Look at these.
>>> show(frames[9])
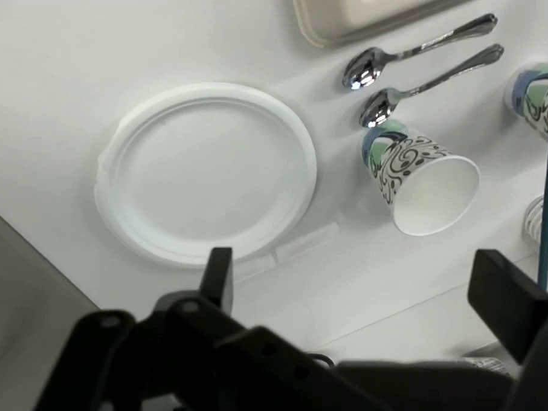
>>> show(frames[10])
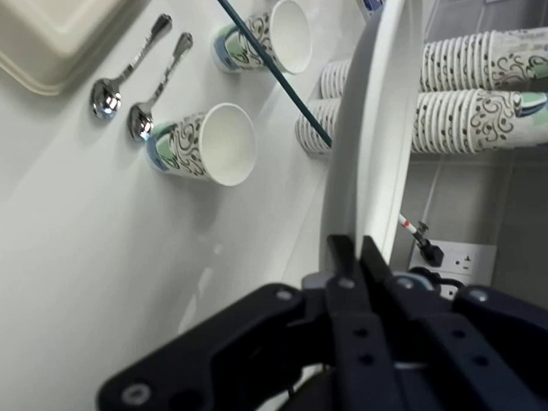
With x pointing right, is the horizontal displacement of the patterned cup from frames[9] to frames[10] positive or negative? negative
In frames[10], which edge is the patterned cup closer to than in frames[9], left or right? left
